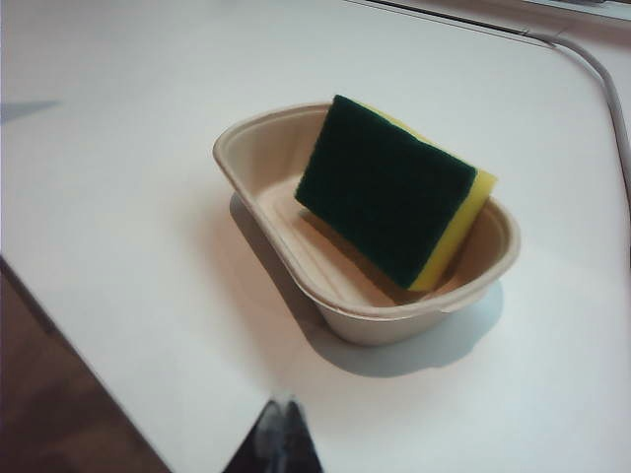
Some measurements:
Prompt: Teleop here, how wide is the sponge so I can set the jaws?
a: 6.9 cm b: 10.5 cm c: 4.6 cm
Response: a

